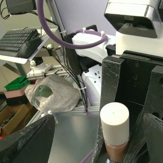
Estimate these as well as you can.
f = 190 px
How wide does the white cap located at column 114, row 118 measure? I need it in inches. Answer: about 0.8 inches
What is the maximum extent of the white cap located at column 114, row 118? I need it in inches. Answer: about 1.5 inches
